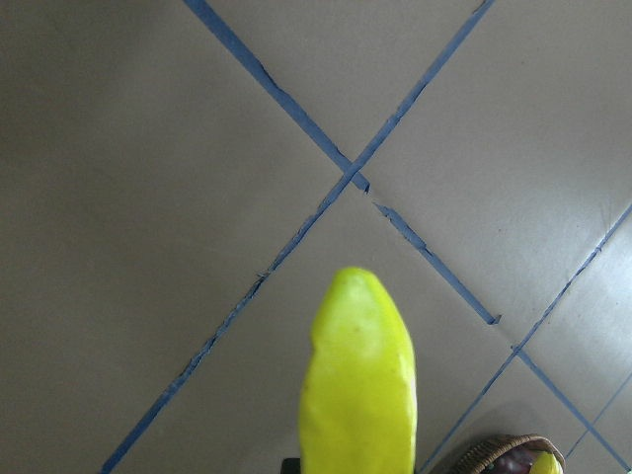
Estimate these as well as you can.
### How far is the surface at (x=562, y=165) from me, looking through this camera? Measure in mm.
507 mm

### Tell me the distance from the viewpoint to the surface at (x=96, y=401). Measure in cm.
34 cm

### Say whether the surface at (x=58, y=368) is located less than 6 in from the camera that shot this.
No

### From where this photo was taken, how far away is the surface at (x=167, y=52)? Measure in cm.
28 cm

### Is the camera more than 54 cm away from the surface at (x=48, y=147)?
No

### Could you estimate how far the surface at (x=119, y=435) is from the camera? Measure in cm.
36 cm

